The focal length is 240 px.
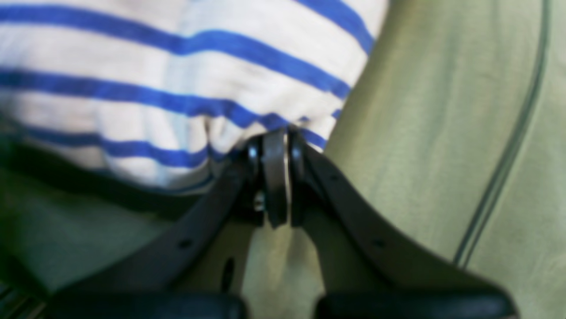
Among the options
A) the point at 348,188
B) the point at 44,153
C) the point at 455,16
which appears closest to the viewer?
the point at 348,188

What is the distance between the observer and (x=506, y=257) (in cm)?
16.8

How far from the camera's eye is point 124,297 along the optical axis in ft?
0.124

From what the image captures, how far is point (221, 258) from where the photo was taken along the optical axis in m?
0.067

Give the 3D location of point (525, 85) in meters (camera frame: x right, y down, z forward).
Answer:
(0.158, -0.049, 0.156)

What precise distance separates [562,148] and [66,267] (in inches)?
12.51

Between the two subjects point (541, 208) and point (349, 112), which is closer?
point (349, 112)

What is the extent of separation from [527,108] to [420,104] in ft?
0.264

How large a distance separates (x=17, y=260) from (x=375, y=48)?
21.7 cm

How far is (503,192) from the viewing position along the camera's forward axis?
162 mm

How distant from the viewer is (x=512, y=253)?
16.9 centimetres

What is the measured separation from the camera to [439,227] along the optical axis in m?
0.155

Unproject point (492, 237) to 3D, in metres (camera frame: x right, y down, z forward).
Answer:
(0.143, 0.053, 0.164)

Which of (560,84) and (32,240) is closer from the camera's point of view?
(32,240)

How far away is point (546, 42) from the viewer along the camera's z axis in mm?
155

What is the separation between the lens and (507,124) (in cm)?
15.7

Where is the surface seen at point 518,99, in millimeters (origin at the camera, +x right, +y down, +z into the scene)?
(153, -39, 156)

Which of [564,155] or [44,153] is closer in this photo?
[44,153]

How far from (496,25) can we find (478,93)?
43 millimetres

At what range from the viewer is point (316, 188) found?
0.083 metres

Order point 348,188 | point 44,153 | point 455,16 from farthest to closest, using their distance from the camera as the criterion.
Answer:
point 455,16 > point 44,153 > point 348,188

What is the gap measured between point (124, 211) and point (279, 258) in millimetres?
86

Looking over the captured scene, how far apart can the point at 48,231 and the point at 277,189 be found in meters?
0.121
